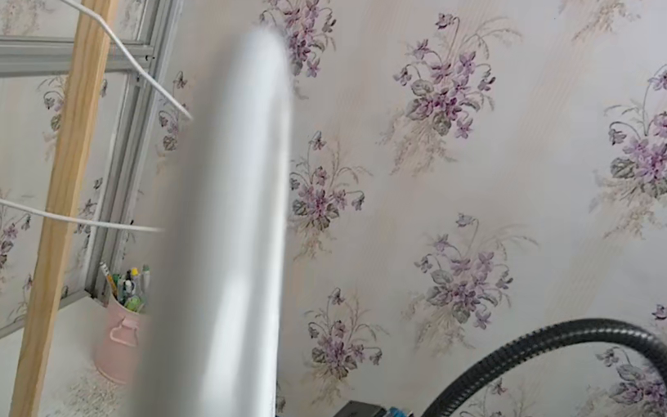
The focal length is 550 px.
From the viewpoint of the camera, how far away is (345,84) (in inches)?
29.48

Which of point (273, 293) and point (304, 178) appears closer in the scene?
point (273, 293)

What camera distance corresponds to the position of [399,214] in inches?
29.94

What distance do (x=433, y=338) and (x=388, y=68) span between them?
0.343 meters

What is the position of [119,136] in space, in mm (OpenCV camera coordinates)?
(-345, -108, 836)

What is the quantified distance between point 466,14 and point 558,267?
0.999 feet

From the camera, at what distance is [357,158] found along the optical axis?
76.2 cm

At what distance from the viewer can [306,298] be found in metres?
0.827

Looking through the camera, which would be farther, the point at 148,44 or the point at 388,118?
the point at 148,44

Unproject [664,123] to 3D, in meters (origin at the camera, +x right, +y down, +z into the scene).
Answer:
(0.345, -0.086, 0.651)

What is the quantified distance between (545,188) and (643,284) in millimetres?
144

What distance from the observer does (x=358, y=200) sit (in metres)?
0.773

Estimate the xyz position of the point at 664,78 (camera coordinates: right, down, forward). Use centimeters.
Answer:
(34.0, -12.9, 64.3)

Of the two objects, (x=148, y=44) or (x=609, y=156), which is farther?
(x=148, y=44)

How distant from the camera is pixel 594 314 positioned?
0.710 metres

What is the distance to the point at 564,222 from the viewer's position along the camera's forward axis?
700 millimetres

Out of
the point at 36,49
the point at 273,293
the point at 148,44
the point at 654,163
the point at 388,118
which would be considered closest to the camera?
the point at 273,293

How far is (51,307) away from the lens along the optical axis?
456mm

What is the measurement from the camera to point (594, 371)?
72.3 cm

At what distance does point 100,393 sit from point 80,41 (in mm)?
491

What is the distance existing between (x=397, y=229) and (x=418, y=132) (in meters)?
0.124

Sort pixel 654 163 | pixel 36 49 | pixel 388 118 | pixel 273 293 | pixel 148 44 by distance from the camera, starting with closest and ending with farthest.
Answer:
pixel 273 293
pixel 36 49
pixel 654 163
pixel 388 118
pixel 148 44

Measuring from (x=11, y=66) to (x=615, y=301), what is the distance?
2.450ft
